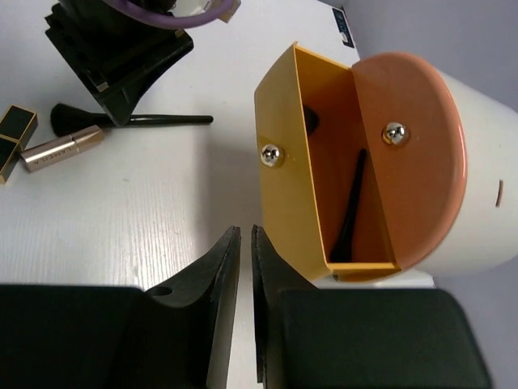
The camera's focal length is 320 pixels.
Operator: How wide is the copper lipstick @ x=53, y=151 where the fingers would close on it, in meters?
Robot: 0.02
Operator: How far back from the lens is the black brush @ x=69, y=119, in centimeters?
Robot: 34
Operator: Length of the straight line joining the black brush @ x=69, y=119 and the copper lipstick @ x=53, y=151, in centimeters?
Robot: 4
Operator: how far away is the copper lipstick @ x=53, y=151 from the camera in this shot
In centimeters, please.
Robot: 32
